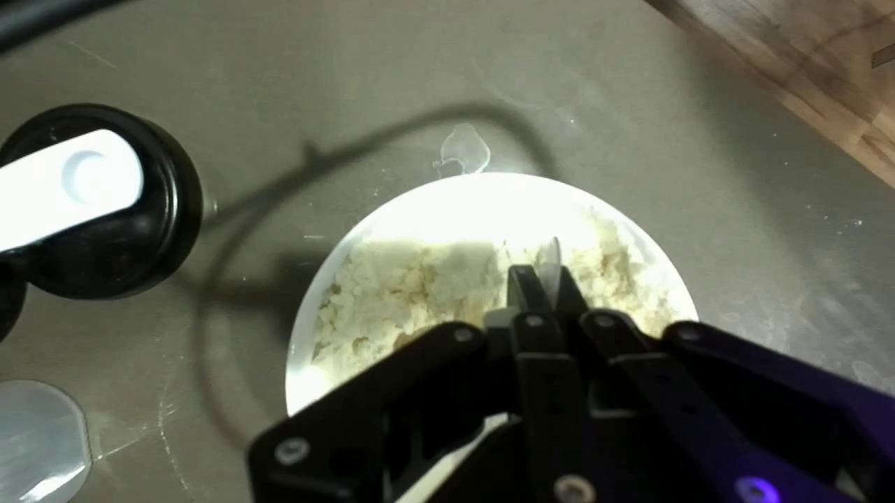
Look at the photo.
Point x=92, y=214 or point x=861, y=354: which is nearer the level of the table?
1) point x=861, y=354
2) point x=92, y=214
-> 1
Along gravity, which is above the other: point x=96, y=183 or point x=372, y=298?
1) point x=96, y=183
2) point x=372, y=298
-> 2
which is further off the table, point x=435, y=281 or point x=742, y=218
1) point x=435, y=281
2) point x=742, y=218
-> 1
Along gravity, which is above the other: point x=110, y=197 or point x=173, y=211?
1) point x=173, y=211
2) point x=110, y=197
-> 2
